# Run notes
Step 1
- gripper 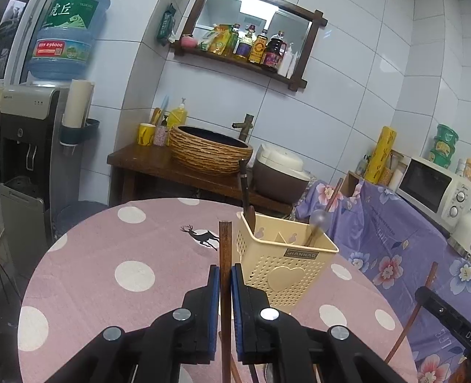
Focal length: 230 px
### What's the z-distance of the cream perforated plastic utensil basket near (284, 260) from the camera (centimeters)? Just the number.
28

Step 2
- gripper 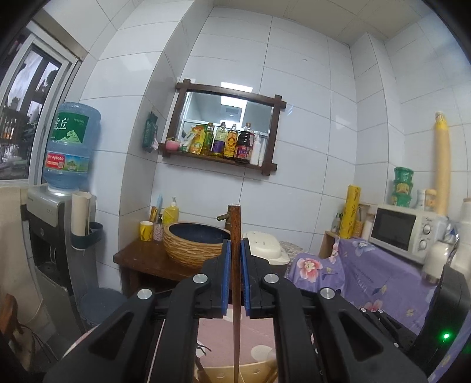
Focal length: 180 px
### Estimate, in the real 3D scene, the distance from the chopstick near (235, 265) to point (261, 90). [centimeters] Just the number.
132

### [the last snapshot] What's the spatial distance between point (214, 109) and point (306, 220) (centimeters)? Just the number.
101

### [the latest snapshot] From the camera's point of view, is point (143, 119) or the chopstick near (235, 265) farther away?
point (143, 119)

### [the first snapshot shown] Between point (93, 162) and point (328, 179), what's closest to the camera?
point (93, 162)

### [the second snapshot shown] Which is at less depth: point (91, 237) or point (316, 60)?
point (91, 237)

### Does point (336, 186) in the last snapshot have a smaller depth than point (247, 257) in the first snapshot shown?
nope

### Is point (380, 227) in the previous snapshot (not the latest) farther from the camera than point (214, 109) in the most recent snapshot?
nope

